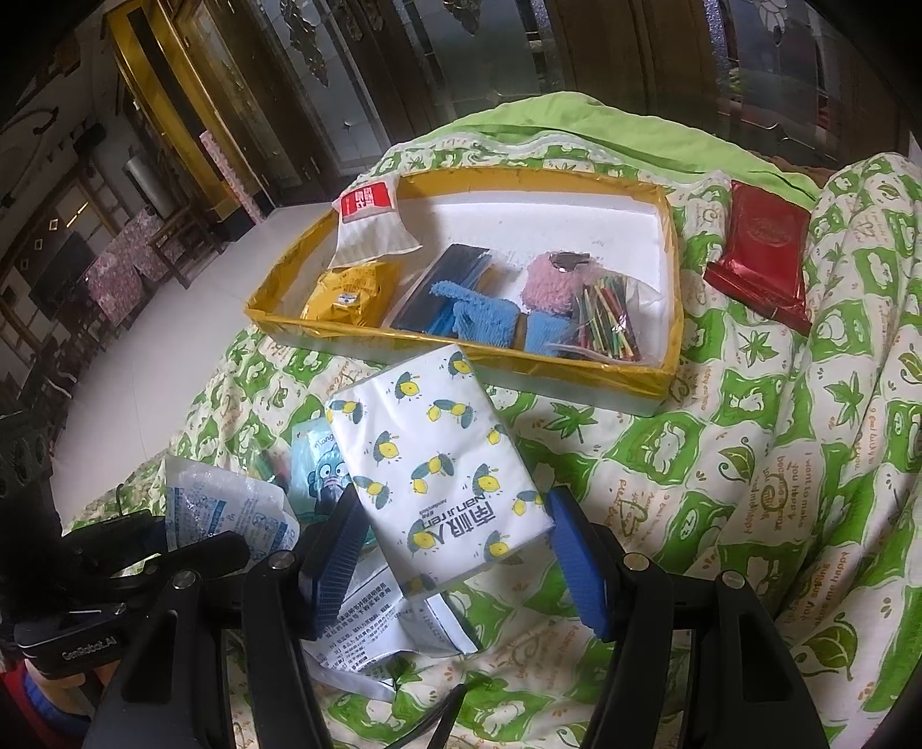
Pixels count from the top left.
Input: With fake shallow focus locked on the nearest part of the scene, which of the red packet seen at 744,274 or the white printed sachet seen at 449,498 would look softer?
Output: The red packet.
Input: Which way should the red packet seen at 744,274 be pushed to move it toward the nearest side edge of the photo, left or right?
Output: Right.
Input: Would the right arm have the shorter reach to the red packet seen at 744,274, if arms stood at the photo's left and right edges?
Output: Yes.
